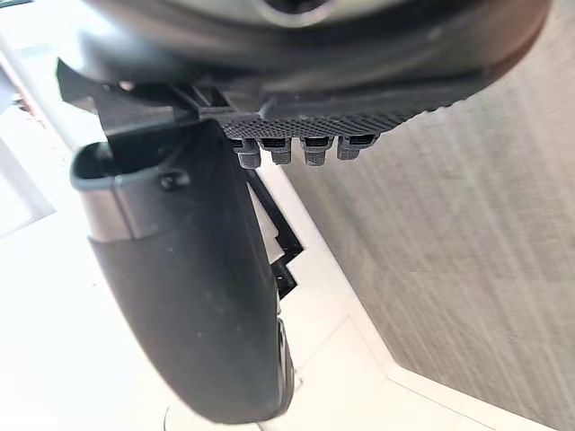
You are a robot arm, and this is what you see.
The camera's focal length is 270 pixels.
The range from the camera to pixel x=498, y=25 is 0.053m.
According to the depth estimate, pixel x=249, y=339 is 0.069m from the camera.
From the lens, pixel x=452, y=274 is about 0.905m away.
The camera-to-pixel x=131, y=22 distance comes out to 0.043m.
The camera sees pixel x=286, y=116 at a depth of 0.068m.
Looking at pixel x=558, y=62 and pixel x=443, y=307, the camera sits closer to pixel x=558, y=62.
